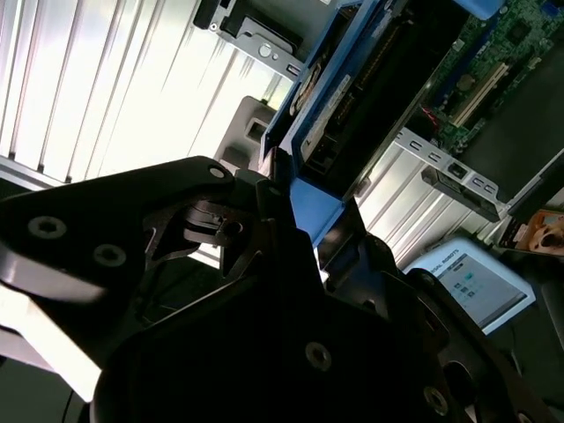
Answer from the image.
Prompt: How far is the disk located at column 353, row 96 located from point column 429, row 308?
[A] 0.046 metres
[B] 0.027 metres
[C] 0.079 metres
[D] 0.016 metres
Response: [C] 0.079 metres

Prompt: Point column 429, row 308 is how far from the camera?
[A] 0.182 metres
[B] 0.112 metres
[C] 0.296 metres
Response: [B] 0.112 metres

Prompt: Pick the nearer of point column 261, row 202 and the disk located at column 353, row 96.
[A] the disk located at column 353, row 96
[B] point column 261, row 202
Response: [B] point column 261, row 202

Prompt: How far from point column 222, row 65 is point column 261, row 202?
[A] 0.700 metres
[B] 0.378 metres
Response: [B] 0.378 metres

